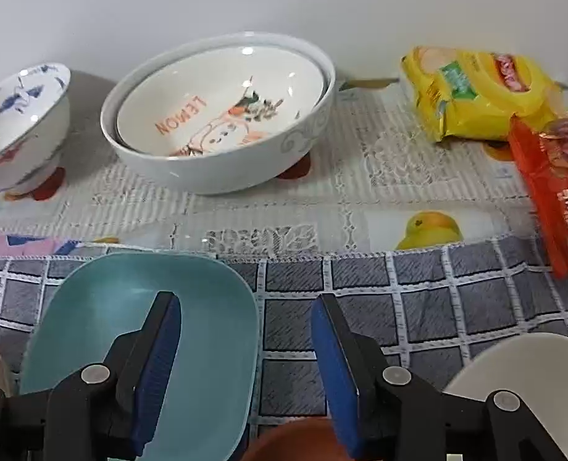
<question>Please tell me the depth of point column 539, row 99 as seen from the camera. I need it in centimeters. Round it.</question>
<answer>29 cm</answer>
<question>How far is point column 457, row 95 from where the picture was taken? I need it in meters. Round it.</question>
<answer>0.28 m</answer>
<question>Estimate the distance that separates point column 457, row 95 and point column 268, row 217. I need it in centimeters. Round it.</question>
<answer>19 cm</answer>
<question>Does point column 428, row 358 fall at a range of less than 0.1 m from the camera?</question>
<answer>No</answer>
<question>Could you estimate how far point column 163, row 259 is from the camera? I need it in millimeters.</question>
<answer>234 mm</answer>
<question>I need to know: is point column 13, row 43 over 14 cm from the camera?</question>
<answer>Yes</answer>
